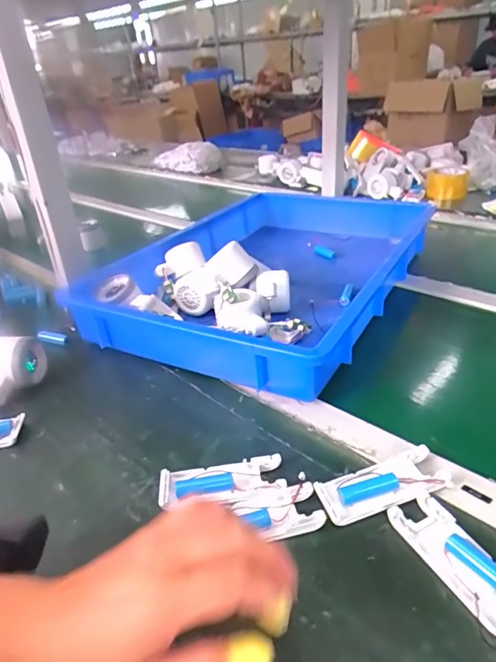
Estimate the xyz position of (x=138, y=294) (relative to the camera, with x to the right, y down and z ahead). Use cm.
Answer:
(-14.2, -4.7, 60.1)

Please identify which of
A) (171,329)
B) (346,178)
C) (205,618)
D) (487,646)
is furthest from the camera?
(346,178)

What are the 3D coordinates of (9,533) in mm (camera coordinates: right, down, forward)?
(-149, 126, 287)

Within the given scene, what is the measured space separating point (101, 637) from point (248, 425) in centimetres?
25.4

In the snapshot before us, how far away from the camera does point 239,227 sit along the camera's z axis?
2.931 ft

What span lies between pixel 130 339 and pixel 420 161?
3.246 ft

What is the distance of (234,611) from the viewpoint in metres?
0.228

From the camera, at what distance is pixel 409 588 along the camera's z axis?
1.013 ft

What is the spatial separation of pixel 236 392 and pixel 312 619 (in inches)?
9.58

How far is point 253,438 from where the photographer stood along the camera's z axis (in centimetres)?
44.2

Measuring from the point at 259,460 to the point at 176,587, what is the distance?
0.186 meters

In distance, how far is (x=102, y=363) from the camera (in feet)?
1.880

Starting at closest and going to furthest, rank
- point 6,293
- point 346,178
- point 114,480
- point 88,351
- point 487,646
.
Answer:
point 487,646 → point 114,480 → point 88,351 → point 6,293 → point 346,178

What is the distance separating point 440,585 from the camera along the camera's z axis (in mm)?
309

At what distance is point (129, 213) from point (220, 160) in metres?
0.501

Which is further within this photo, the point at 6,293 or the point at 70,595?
the point at 6,293

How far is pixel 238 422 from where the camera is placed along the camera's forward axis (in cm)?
46.5

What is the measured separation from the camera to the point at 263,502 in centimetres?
36.8

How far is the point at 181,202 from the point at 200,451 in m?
1.326

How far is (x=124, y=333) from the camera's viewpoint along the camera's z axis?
0.550 m

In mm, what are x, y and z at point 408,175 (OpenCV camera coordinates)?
(394, -381, 1132)

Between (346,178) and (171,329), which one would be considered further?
(346,178)

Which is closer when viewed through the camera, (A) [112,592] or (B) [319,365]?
(A) [112,592]
